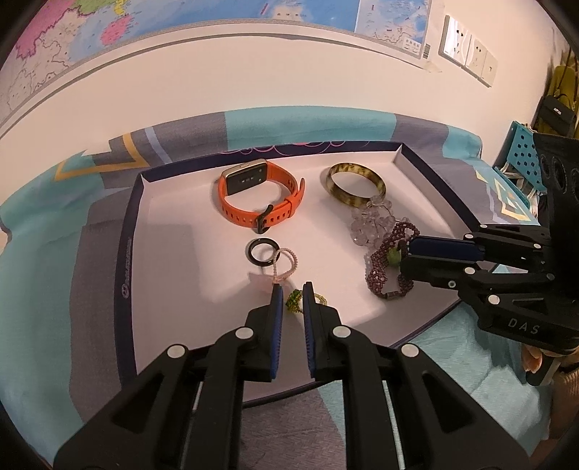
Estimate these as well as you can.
The orange watch at <259, 197> is how far from the camera?
(a) 12.9 cm (b) 19.0 cm
Answer: b
Determine whether the white tray at <174, 253> is located at a distance greater than 30 cm from the camera.
(a) No (b) Yes
Answer: a
please estimate depth for the spot at <402, 355>
(a) 21.4 cm (b) 6.3 cm (c) 3.4 cm (d) 11.6 cm
Answer: b
Depth to the spot at <161, 188>, please.
(a) 11.4 cm (b) 17.6 cm
Answer: b
What distance separates the spot at <193, 341> from the camera?
(a) 11.1 cm (b) 4.2 cm (c) 18.1 cm (d) 6.8 cm
Answer: a
Is the spot at <242, 171> nearer the camera than the spot at <456, 98>, or is it the reverse?
(a) the spot at <456, 98> (b) the spot at <242, 171>
Answer: b
